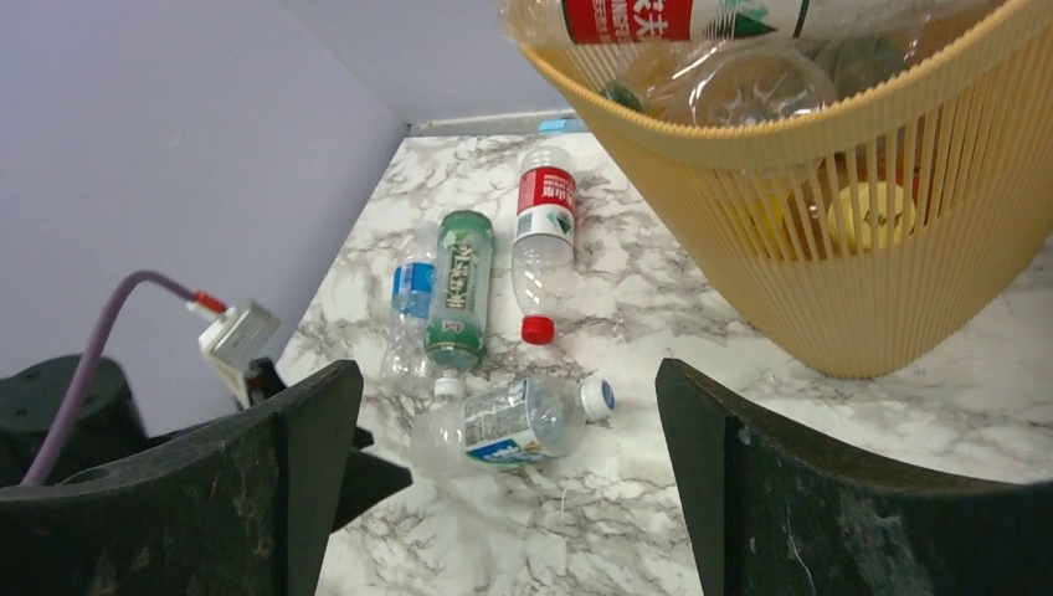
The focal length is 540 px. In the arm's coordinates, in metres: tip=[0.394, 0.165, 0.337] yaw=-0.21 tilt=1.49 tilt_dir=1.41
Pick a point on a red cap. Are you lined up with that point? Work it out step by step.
Red cap: pixel (539, 325)
Going straight down, the gripper lands at: (752, 543)
Offset right in the picture ≈ -0.141 m
Offset up in the picture ≈ 0.199 m
Picture right, in the arm's axes = (cos(yaw), sin(yaw)) = (cos(-0.21), sin(-0.21)) = (0.978, -0.208)
Picture up, in the arm's axes = (-sin(yaw), cos(yaw)) = (0.208, 0.978)
Move = offset right × picture right + offset up × picture up = -0.141 × (0.978, -0.208) + 0.199 × (0.208, 0.978) = (-0.097, 0.224) m
Target = tip + move = (0.394, 0.165) + (-0.097, 0.224) = (0.297, 0.389) m
Length of the move = √((-0.097)² + 0.224²) = 0.244 m
Lined up (within 0.02 m)? 0.244 ≥ 0.02, so no
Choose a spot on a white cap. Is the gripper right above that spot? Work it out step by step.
White cap: pixel (594, 391)
Going straight down, the gripper lands at: (752, 543)
Offset right in the picture ≈ -0.097 m
Offset up in the picture ≈ 0.127 m
Picture right, in the arm's axes = (cos(yaw), sin(yaw)) = (cos(-0.21), sin(-0.21)) = (0.978, -0.208)
Picture up, in the arm's axes = (-sin(yaw), cos(yaw)) = (0.208, 0.978)
Move = offset right × picture right + offset up × picture up = -0.097 × (0.978, -0.208) + 0.127 × (0.208, 0.978) = (-0.068, 0.144) m
Target = tip + move = (0.394, 0.165) + (-0.068, 0.144) = (0.326, 0.309) m
Length of the move = √((-0.068)² + 0.144²) = 0.159 m
Lined up (within 0.02 m)? 0.159 ≥ 0.02, so no
